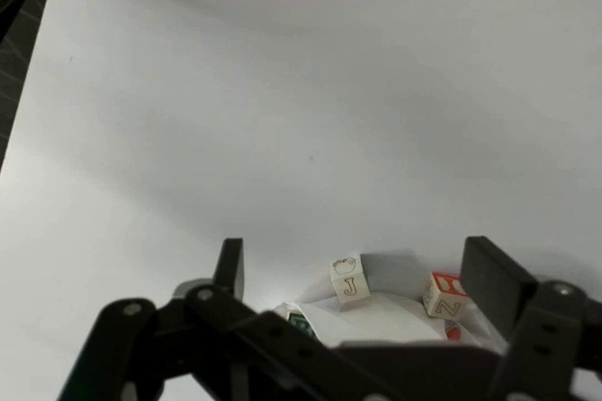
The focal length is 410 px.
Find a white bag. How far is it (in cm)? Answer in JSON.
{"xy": [372, 318], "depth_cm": 37.6}
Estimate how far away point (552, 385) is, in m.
0.07
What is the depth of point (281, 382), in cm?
8.1
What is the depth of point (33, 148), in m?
0.39
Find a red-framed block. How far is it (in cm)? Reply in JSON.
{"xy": [445, 297], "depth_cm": 37.1}
